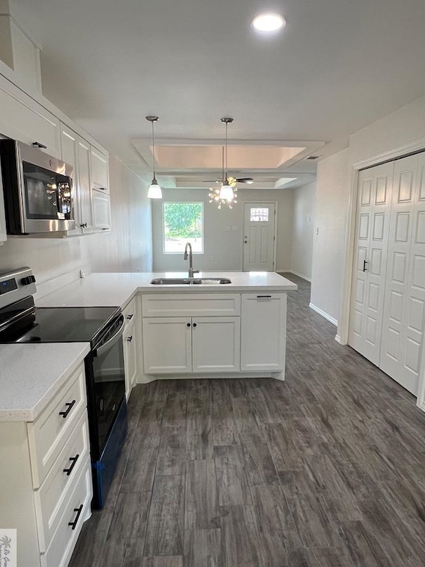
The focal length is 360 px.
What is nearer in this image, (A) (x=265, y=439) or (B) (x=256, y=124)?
(A) (x=265, y=439)

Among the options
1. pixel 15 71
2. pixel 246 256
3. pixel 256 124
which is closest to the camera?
pixel 15 71

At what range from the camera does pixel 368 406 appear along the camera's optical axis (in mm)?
2831

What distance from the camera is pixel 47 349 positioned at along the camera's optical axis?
1570mm

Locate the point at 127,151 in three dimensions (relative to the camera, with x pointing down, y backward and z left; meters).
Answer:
(-1.77, -4.83, 1.15)

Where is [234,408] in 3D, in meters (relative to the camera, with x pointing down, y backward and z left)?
(0.99, -2.80, -0.18)

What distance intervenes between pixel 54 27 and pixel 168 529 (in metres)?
2.61

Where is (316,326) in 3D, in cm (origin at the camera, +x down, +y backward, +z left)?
(61, -493, -146)

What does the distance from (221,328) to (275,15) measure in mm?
2202

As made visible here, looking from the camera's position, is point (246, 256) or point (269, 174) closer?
point (269, 174)

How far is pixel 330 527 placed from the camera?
170cm

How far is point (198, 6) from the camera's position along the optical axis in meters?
1.70

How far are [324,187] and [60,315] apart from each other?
4.42m

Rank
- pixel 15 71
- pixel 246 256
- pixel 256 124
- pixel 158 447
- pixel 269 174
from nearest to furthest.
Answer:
pixel 15 71 < pixel 158 447 < pixel 256 124 < pixel 269 174 < pixel 246 256

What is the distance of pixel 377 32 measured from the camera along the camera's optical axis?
1.90 meters

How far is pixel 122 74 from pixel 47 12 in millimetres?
711

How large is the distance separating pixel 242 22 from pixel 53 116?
3.79 ft

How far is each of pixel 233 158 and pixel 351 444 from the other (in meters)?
4.77

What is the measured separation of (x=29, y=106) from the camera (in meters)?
1.75

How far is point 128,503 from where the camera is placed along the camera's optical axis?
72.8 inches

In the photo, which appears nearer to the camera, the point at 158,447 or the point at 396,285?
the point at 158,447

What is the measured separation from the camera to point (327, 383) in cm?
324

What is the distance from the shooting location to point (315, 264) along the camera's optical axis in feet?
19.0
